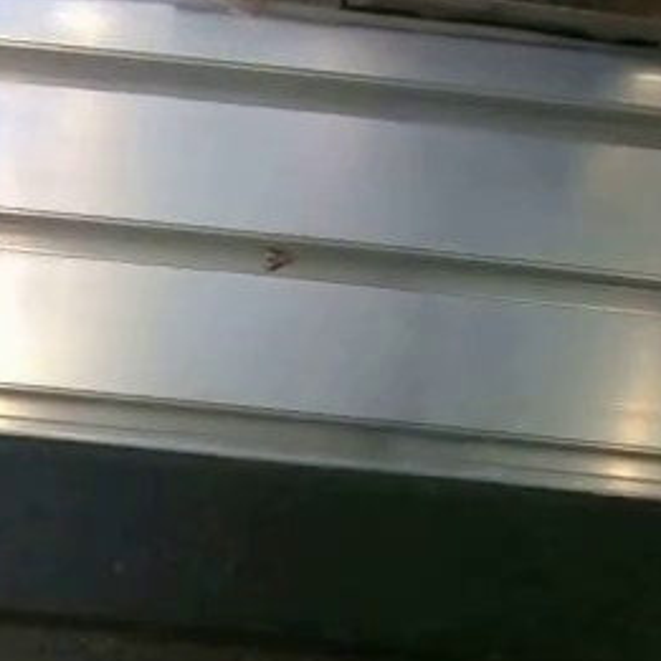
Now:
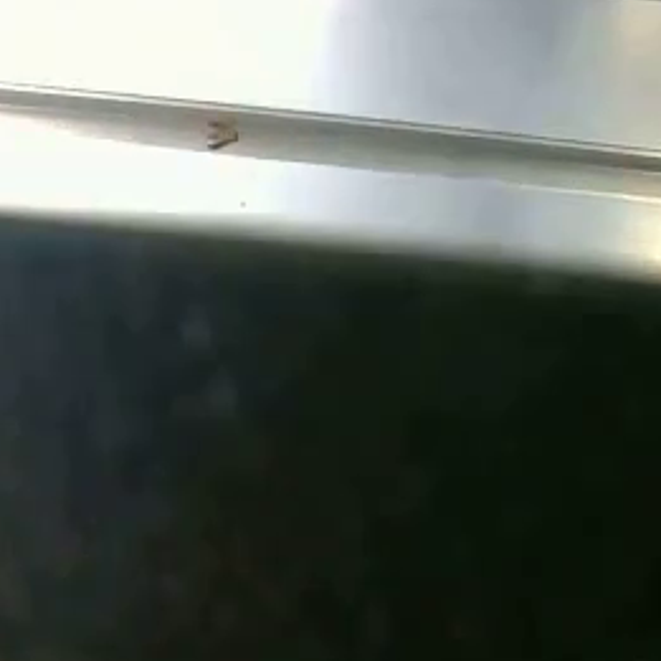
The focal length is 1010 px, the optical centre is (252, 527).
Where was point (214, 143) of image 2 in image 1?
[271, 265]
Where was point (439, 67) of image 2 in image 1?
[457, 202]
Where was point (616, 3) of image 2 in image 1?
[607, 150]
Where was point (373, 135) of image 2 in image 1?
[402, 259]
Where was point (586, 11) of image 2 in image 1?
[580, 156]
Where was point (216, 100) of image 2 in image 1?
[275, 231]
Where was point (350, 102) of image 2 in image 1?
[382, 232]
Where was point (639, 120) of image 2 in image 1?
[629, 247]
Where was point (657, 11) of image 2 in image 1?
[642, 155]
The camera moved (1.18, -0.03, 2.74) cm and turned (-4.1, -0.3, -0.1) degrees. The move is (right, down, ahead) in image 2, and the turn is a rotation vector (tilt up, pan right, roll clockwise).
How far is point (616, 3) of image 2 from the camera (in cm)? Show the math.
In image 1: (607, 150)
Lens distortion: too large to triangulate
Depth by eye ≈ 19.5 cm
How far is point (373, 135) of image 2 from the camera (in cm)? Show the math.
In image 1: (402, 259)
Lens distortion: small
Without the rotation = (402, 259) rotated by (4.1, 0.3, 0.1) degrees = (411, 180)
Disparity in y = 180 - 135 = 45 px
Pixels from centre = 180 - 527 = -347 px
Depth = (focal length * move down - pixels from centre * move ahead) / disparity = (1010 * (-0.03) - (-347) * 2.74) / 45 = (-30.3 - (-950.78)) / 45 = 920.48 / 45 = 20.5 cm
